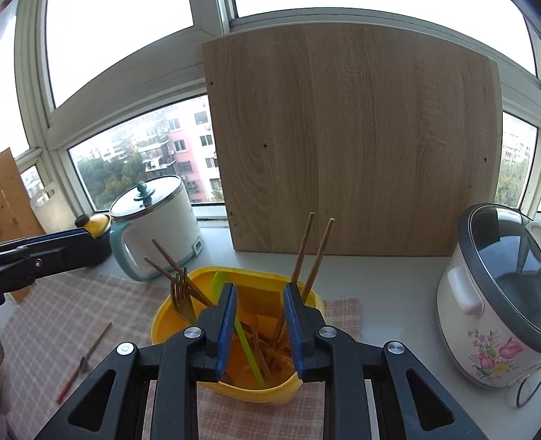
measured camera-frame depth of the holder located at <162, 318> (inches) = 7.2
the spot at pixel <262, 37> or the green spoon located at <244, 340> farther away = spot at pixel <262, 37>
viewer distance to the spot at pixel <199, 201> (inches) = 23.8
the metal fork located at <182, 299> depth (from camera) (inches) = 7.8
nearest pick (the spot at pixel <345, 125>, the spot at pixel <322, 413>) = spot at pixel <322, 413>
